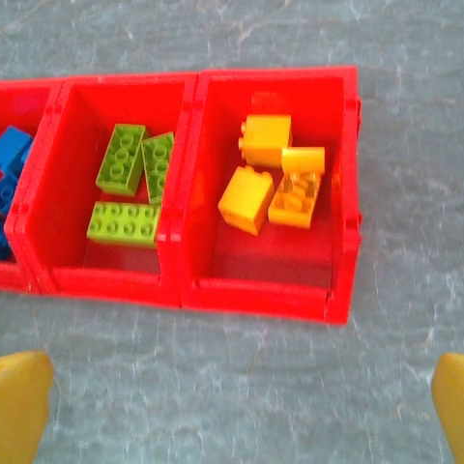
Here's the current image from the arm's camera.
The scene depth at the lime green studded plastic brick seen at (117, 222) is 327 millimetres.
The lateral shift required before the jaws line up with the lime green studded plastic brick seen at (117, 222) is 109 millimetres to the left.
